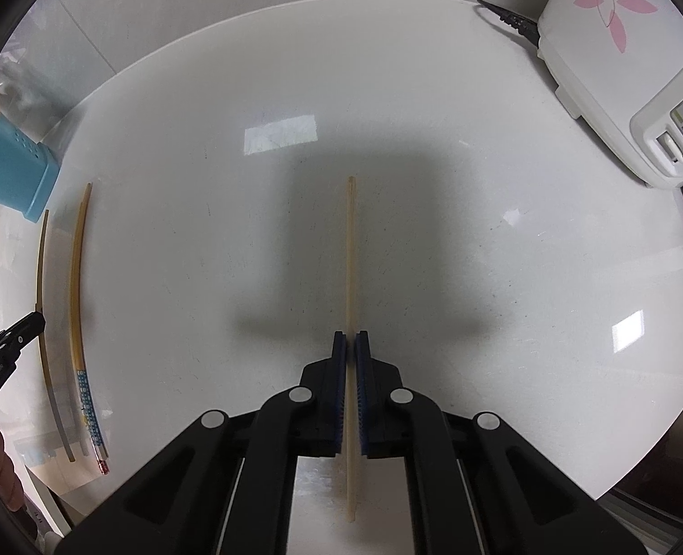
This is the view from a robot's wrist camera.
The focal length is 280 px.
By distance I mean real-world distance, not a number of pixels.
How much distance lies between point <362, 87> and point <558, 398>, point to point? 249 mm
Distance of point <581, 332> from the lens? 130 mm
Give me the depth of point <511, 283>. 139 mm
